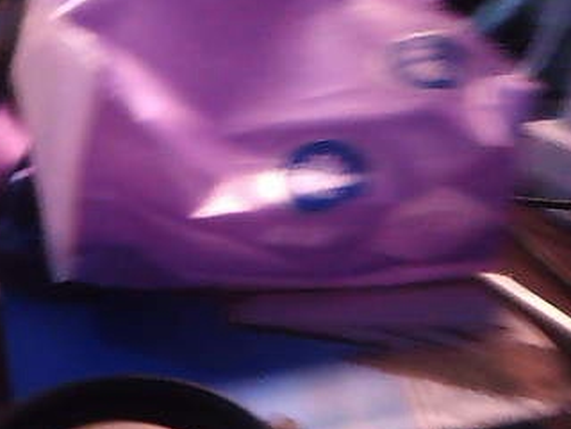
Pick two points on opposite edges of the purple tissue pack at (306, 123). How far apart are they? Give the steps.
True size: about 13.9 cm
Opposite edges: (27, 123), (520, 123)
Size in pixels = 520 - 27 = 493 px
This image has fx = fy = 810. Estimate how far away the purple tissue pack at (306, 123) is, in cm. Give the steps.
Depth = focal length * true size / size in pixels = 810 * 13.9 / 493 = 22.8 cm
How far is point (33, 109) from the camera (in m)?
0.24
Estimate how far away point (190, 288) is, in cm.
24.3
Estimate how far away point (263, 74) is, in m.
0.22
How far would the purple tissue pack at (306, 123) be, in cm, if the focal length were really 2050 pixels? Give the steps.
Depth = focal length * true size / size in pixels = 2050 * 13.9 / 493 = 57.8 cm
